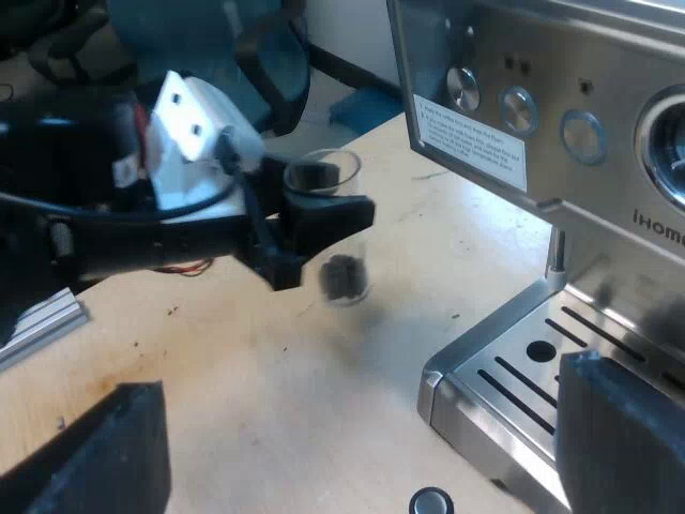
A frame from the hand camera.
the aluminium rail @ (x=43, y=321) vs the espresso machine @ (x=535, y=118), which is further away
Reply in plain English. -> The aluminium rail is further away.
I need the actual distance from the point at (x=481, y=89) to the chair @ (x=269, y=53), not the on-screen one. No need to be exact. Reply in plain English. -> Looks like 116 centimetres.
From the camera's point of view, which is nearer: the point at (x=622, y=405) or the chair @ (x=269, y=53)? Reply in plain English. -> The point at (x=622, y=405) is the nearer one.
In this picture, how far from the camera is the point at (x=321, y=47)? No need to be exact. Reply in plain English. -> 211 centimetres from the camera.
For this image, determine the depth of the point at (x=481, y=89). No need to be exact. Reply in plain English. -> The point at (x=481, y=89) sits about 26 centimetres away.
